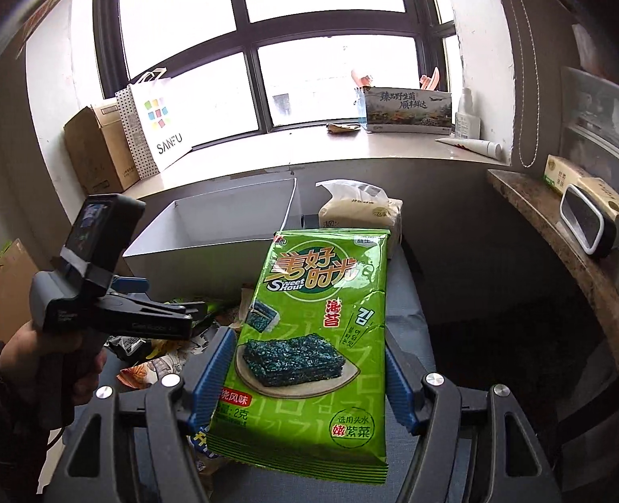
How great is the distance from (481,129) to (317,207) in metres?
0.55

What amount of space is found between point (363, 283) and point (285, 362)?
0.171 ft

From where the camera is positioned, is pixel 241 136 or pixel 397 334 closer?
pixel 397 334

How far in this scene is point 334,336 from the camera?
0.324ft

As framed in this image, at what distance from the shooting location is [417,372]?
0.07 m

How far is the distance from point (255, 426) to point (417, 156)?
554 millimetres

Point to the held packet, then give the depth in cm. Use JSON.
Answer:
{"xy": [312, 350], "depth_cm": 9.5}

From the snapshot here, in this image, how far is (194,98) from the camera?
89.6 cm

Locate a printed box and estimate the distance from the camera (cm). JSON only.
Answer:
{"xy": [409, 110], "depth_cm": 65.5}

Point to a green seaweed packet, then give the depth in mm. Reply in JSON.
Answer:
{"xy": [317, 330], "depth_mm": 102}

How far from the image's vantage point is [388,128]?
2.305ft

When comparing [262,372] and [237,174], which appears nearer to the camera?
[262,372]

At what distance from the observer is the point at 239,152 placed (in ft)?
2.38

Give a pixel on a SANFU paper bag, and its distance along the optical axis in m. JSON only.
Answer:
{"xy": [157, 122], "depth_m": 0.758}

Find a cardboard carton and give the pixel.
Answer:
(97, 154)

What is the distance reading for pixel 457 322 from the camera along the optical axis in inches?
30.87

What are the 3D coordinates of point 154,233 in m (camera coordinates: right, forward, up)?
(-0.309, 0.425, 0.041)

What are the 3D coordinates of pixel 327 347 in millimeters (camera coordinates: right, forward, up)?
(7, 95, -39)

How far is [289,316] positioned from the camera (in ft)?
0.36

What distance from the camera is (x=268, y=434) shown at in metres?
0.07

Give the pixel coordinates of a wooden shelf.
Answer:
[545, 230]

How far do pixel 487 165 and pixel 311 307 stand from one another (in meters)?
0.59

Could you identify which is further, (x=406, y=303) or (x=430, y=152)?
(x=430, y=152)
